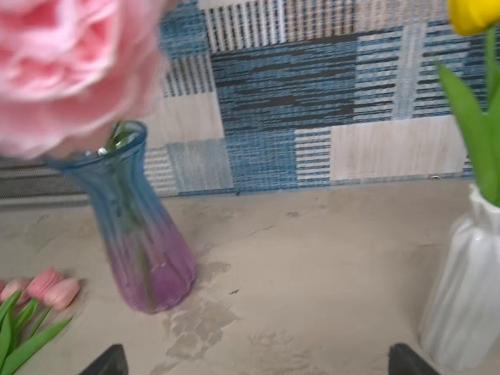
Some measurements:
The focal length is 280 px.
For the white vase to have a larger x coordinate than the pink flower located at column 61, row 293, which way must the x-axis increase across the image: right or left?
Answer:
Right.
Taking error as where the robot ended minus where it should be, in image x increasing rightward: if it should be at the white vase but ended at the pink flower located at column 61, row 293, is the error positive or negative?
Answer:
Negative.
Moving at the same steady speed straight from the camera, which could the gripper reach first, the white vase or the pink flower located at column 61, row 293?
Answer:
The white vase.
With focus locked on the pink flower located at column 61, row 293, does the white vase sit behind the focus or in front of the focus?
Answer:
In front of the focus.
